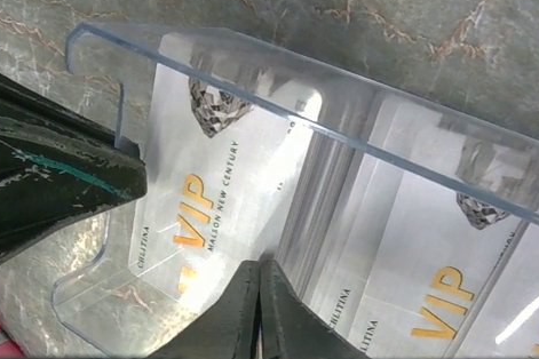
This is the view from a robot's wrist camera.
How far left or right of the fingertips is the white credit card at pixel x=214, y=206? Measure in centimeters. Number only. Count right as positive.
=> -1.5
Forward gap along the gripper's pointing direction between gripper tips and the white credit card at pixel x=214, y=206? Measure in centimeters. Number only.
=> 2.0
